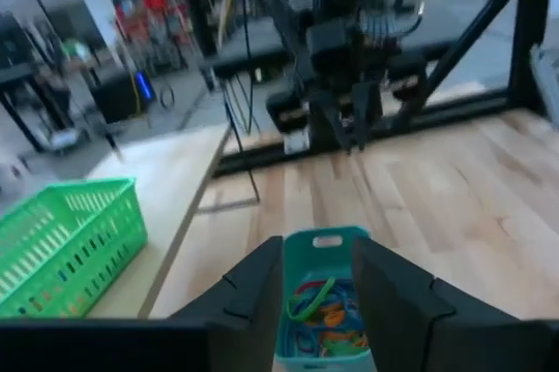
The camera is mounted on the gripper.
Straight-line range from the fingertips to the bin at <327, 240>: 301 mm.
